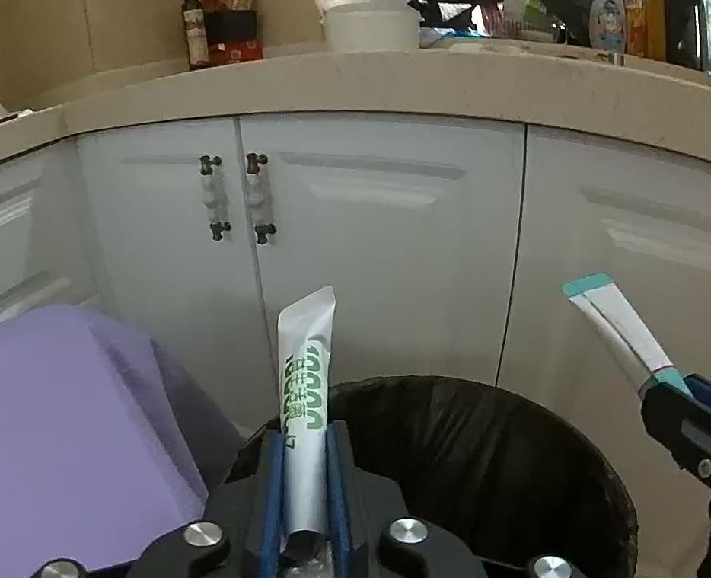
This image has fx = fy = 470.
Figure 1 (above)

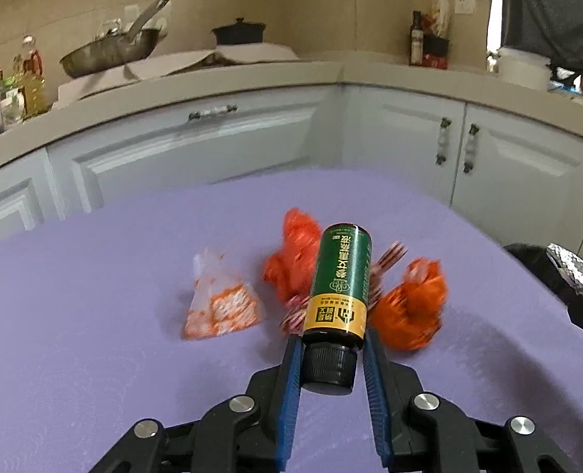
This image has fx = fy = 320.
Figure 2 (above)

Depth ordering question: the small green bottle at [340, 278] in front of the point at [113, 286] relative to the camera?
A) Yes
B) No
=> A
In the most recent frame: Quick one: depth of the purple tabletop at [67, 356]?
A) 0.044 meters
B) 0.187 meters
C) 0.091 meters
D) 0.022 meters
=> B
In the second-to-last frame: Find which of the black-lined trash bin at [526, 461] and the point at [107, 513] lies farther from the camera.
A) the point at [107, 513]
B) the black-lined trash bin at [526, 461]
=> B
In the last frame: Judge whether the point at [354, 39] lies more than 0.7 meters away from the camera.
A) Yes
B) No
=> A
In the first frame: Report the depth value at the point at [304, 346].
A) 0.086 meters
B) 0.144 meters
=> B
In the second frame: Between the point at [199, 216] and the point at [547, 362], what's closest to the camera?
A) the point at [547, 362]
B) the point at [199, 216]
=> A
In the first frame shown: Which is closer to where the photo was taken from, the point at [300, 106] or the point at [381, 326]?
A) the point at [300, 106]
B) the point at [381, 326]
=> A
